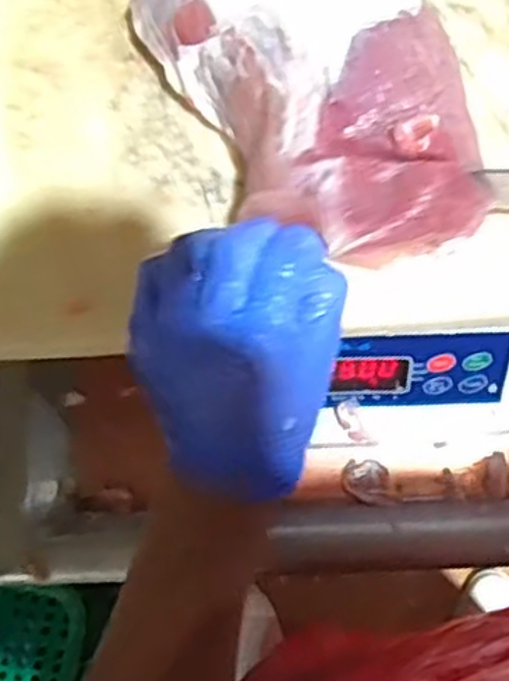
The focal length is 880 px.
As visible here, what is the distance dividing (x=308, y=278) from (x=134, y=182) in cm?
14.1

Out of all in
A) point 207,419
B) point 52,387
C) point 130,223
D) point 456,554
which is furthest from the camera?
point 52,387

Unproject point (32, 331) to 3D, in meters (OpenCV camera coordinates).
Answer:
(-0.110, -0.005, 0.445)

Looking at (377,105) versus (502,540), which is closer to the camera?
(377,105)

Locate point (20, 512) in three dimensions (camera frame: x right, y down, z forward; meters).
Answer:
(-0.152, 0.112, 0.585)

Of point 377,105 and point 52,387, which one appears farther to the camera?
point 52,387

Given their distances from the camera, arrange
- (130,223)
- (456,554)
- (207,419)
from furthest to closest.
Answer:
1. (456,554)
2. (130,223)
3. (207,419)

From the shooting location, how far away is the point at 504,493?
58.5 cm

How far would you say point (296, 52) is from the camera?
0.413m

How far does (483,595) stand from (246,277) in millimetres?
1116

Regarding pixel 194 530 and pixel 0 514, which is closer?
pixel 194 530

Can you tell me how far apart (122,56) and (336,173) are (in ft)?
0.538

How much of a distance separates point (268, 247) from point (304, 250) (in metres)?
0.016

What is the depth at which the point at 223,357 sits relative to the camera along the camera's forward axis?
352 mm

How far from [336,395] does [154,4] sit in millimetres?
248

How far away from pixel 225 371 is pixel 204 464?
0.197 ft

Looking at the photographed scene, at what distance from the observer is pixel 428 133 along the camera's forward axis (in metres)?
0.401

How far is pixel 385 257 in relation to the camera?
17.41 inches

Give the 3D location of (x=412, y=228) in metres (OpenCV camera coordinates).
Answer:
(0.072, -0.051, 0.398)

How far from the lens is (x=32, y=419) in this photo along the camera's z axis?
60.0 cm

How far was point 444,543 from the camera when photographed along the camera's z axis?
0.550 meters

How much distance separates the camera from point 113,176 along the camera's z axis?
1.549 feet

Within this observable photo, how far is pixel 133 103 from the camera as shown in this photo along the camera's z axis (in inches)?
19.10
